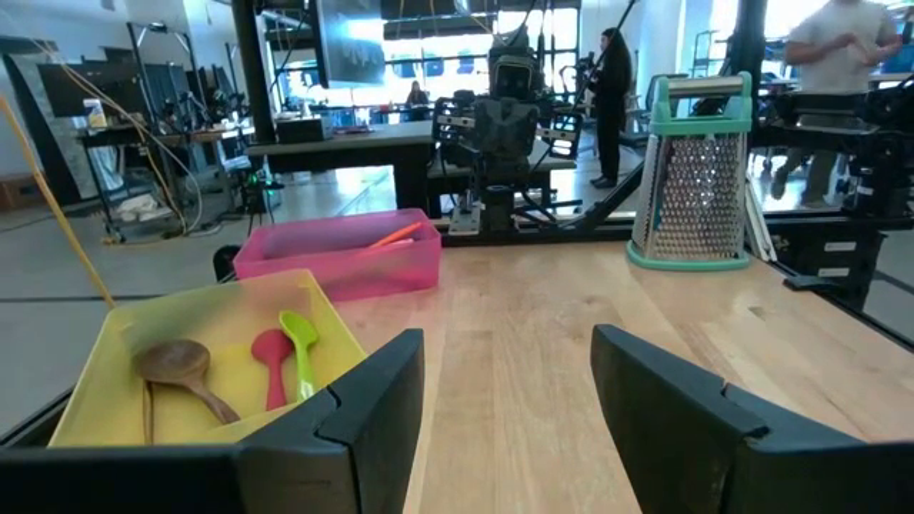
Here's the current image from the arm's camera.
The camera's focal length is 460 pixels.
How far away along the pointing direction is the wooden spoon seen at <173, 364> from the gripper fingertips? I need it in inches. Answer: Approximately 10.7 in.
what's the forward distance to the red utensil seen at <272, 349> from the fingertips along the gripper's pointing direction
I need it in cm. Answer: Approx. 31.3 cm.
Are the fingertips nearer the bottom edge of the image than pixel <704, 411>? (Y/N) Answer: N.
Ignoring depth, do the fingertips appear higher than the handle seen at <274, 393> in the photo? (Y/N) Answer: Y.
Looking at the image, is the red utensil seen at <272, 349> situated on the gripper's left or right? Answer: Left!
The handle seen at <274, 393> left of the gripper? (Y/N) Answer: Y.
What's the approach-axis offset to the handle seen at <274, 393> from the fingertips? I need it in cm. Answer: That'd be 24.3 cm.
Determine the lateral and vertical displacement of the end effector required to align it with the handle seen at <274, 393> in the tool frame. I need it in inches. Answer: Move the gripper 6.8 in left and 7.5 in down.
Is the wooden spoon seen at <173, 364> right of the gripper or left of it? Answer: It's left for the wooden spoon seen at <173, 364>.
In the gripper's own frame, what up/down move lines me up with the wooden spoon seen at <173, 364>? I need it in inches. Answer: You'd move 7.1 in down.
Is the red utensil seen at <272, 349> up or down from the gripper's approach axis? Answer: You'd move down.
